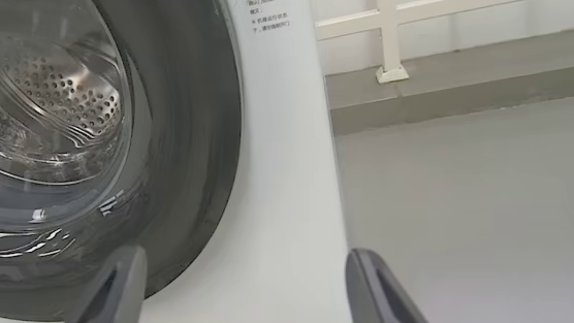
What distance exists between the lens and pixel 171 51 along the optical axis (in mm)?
371

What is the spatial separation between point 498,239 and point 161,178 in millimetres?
588

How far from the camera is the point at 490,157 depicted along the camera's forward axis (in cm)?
103.1

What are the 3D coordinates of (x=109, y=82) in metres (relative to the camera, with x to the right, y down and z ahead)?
(-0.157, -0.070, 0.444)

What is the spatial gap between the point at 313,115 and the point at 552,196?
0.62 metres

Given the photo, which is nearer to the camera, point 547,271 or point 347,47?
point 547,271

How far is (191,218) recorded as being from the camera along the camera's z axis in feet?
1.41

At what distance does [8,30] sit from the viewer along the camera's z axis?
1.420 feet

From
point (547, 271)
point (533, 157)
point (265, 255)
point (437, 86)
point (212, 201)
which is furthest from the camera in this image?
point (437, 86)

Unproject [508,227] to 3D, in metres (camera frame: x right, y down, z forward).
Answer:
(0.341, 0.104, 0.833)

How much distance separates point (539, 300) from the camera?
0.69m

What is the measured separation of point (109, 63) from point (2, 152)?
16.6 centimetres

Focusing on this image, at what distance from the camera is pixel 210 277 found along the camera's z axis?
51.3cm

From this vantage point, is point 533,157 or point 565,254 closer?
point 565,254

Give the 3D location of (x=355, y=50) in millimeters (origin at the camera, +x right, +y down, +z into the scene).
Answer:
(168, -275, 1310)

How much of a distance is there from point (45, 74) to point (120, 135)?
3.55 inches

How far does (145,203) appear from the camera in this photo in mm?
436

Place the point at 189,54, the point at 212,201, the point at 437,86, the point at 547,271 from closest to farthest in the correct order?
the point at 189,54, the point at 212,201, the point at 547,271, the point at 437,86

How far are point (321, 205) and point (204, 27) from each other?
0.20 meters

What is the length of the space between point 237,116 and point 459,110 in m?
0.93

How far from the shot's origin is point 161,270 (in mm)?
457

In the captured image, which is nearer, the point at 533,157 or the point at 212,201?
the point at 212,201

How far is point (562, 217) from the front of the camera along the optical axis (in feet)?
2.74
